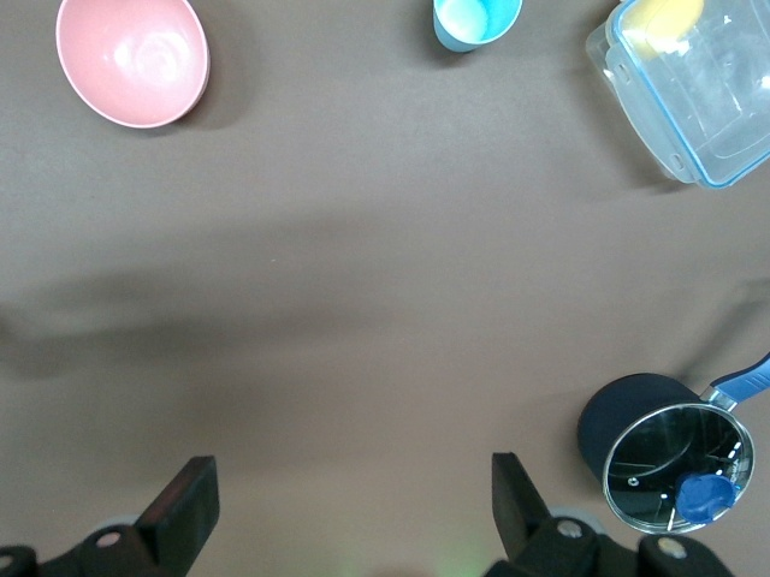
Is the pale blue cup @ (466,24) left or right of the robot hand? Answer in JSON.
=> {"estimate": "right"}
